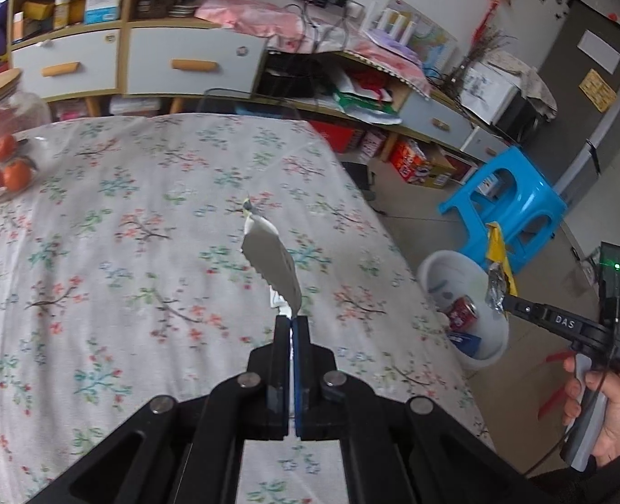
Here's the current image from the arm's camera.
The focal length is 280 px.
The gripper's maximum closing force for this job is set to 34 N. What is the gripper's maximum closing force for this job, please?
It is 34 N.

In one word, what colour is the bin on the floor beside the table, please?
White

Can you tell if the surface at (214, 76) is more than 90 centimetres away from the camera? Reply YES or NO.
NO

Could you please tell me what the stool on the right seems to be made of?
It seems to be plastic.

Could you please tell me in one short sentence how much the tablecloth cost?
I'm sorry, but I can't tell its price from the photo.

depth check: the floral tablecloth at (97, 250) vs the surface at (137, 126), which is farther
the surface at (137, 126)

